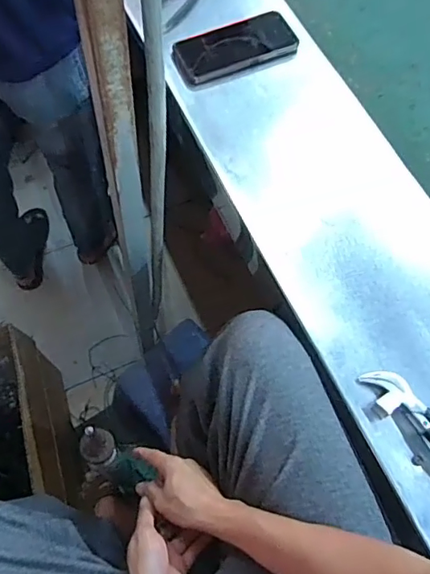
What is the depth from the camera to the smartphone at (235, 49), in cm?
72.8
